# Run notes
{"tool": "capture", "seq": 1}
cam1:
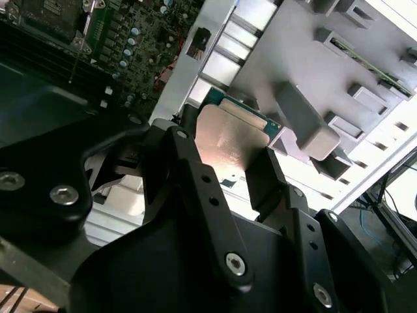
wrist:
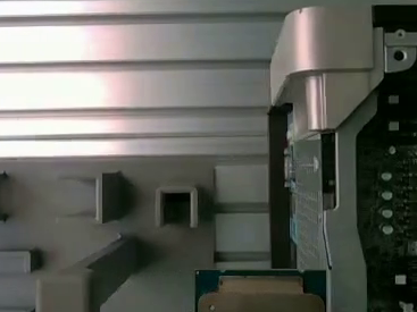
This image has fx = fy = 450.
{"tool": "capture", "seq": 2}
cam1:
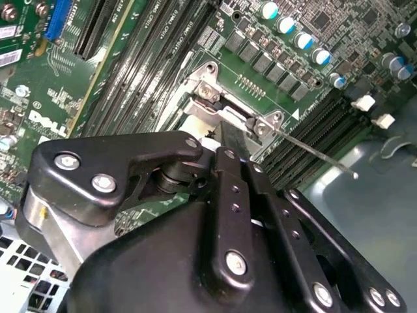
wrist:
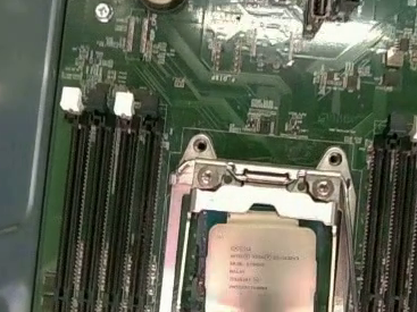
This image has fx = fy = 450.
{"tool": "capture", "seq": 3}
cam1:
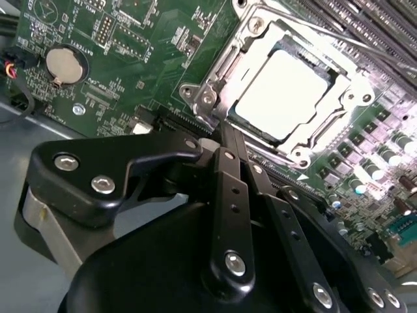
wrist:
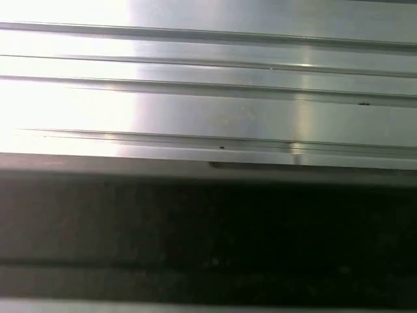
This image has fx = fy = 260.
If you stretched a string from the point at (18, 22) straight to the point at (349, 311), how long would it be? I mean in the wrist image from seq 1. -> 34.5 cm.
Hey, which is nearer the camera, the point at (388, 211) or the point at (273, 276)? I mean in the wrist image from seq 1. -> The point at (273, 276).
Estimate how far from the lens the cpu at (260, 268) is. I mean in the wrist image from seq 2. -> 17.7 cm.
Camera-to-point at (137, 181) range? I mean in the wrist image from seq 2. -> 18.7 cm.
